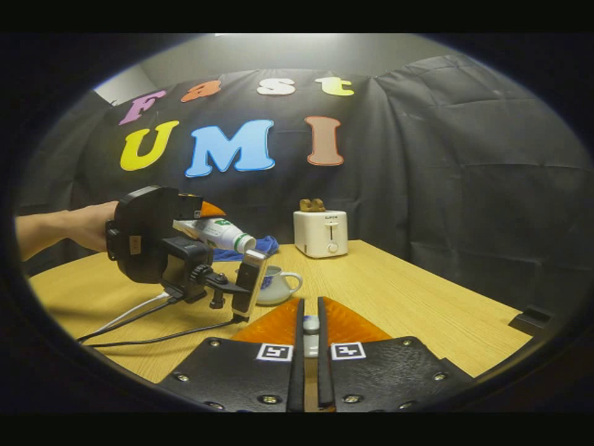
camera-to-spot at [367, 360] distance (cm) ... 5.6
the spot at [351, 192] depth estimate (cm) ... 78.3
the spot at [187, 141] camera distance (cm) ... 67.4
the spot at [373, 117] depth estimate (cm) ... 75.1
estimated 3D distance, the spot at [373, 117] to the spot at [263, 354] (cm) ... 97.9
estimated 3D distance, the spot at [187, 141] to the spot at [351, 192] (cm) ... 70.2
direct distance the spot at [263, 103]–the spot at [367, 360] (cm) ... 94.1
